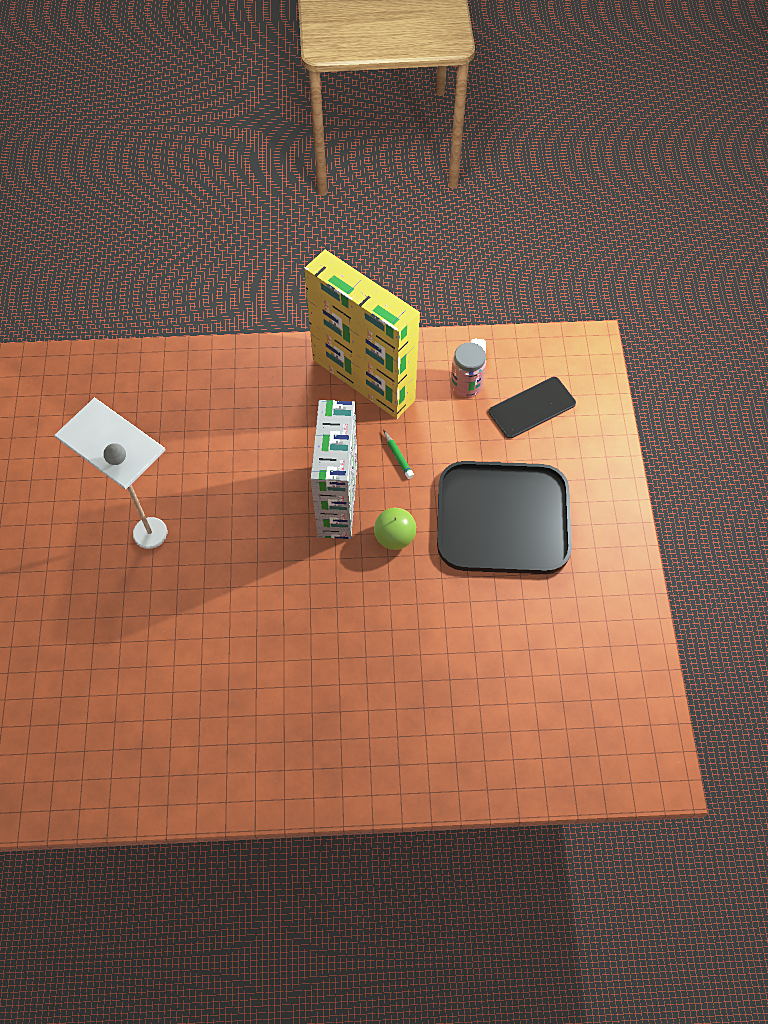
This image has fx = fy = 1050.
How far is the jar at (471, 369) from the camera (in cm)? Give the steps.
Physical span ≈ 5.8 cm
Edge pixels: (452, 368), (484, 371)
Apparent span = √((484 − 452)² + (371 − 368)²) = 32 px
Distance = focal length × physical span / apparent span = 1050 × 5.8 / 32 = 190.3 cm
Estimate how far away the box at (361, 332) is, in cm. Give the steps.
Physical span ≈ 23.7 cm
Edge pixels: (306, 293), (416, 371)
Apparent span = √((416 − 306)² + (371 − 293)²) = 135 px
Distance = focal length × physical span / apparent span = 1050 × 23.7 / 135 = 184.3 cm
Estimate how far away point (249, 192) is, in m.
3.043
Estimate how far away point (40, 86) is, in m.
3.237
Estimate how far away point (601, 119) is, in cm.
317.9
